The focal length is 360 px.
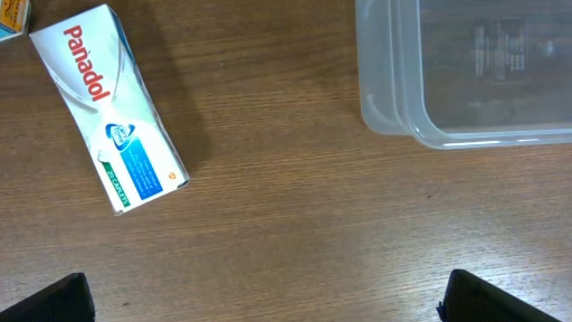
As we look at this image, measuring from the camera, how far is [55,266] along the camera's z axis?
0.25 metres

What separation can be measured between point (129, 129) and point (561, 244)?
336mm

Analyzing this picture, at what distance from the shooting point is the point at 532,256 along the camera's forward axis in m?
0.29

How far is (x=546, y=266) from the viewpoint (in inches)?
11.58

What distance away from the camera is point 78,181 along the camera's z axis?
0.807ft

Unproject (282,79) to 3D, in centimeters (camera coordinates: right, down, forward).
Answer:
(-0.3, -5.8, 26.1)

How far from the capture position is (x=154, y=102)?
0.25m

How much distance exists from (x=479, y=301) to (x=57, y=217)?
260mm

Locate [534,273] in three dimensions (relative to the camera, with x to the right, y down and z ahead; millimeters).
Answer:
(198, 89, 293)

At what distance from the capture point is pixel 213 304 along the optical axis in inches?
10.30

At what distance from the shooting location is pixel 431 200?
0.28 metres

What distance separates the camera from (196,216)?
257 millimetres

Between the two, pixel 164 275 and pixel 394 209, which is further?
pixel 394 209

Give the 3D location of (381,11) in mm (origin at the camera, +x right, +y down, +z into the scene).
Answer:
(68, -107, 261)

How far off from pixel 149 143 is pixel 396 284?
207 mm

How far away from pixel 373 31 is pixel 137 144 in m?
0.18

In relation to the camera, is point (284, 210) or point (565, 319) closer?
point (284, 210)

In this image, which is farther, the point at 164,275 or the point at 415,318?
the point at 415,318

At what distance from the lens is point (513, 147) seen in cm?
28.7

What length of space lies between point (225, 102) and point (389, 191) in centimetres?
13.8

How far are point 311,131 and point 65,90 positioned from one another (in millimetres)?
162
